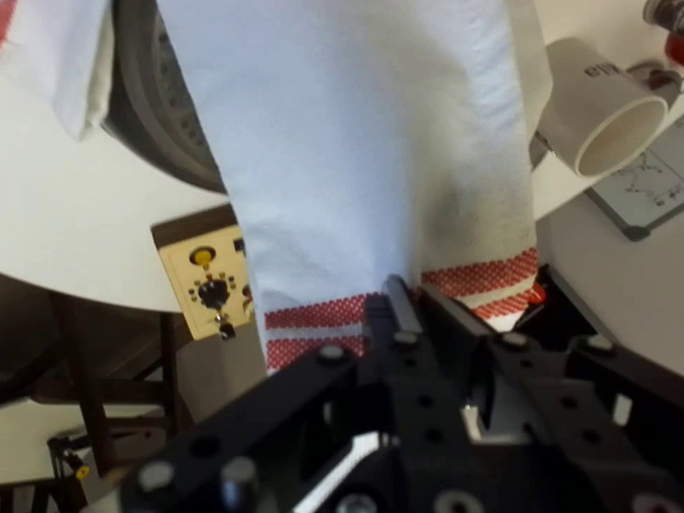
The distance between the lens and the spot at pixel (335,293) is 17.5 cm.
The distance between the lens and the spot at pixel (155,130) is 29.6 cm.
The distance between the lens and the spot at pixel (103,233) is 41.6 cm.
The distance between the lens and the spot at pixel (13,484) is 112.5 cm.
